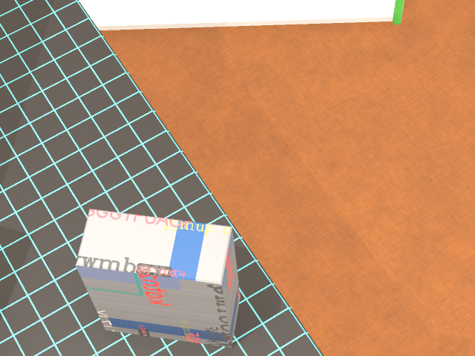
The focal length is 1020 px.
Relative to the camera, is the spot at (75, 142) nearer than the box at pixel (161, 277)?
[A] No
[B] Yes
[A]
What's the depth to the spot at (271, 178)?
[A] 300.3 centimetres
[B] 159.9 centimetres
[B]
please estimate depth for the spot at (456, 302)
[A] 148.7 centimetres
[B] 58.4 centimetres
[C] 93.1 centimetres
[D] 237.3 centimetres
[A]
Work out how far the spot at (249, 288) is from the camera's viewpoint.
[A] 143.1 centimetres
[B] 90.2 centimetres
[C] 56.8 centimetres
[C]
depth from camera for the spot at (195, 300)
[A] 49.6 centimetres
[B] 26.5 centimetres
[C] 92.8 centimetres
[A]
